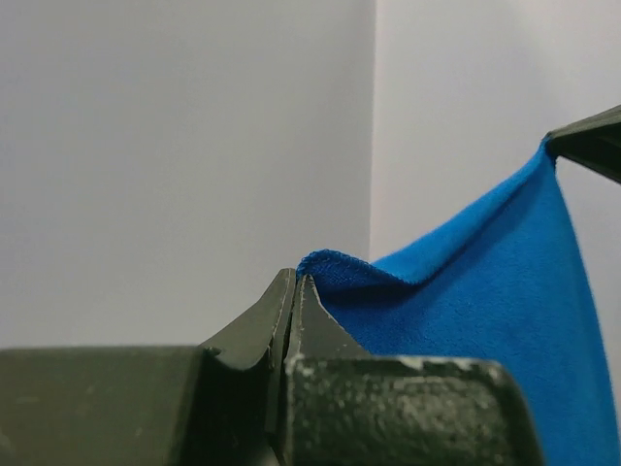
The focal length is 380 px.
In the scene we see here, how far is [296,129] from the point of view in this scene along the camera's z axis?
0.797 m

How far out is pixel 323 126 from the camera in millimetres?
849

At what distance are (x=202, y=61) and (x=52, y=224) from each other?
343 mm

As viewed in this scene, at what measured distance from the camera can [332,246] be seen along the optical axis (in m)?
0.987

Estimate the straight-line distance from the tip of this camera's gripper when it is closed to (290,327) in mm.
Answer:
58

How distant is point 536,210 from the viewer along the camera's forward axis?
0.273 metres

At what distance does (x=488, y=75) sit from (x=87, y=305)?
83.2 centimetres

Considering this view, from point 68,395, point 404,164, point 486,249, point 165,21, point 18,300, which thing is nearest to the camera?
point 68,395

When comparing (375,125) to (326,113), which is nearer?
(326,113)

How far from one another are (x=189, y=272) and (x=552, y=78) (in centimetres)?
74.0

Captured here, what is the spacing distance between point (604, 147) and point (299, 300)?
31.0 cm

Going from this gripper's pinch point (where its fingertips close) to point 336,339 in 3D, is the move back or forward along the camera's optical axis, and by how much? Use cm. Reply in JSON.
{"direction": "back", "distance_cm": 6.8}

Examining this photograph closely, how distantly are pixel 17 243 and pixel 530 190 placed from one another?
60.2 cm

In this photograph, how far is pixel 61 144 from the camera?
0.519 meters

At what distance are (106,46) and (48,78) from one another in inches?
3.55

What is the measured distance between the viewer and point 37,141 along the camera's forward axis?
1.638 feet

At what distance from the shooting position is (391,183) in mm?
988

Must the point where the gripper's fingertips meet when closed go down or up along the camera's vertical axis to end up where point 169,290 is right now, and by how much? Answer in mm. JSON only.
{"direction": "down", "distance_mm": 79}

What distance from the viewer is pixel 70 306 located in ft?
1.887

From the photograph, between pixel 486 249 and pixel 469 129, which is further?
pixel 469 129

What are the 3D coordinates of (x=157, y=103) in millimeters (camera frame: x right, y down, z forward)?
(-236, -210, 593)

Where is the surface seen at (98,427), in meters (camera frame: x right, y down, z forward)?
(-0.016, 0.015, 0.029)

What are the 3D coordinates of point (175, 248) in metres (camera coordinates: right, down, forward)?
(-0.235, 0.019, 0.670)

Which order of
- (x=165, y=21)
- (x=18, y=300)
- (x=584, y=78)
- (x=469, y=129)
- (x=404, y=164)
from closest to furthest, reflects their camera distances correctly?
(x=18, y=300), (x=165, y=21), (x=584, y=78), (x=469, y=129), (x=404, y=164)

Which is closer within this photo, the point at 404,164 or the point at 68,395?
the point at 68,395

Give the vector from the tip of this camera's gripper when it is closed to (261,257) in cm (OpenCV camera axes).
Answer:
(-9.6, 2.7, 67.2)

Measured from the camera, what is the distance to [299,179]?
0.835m
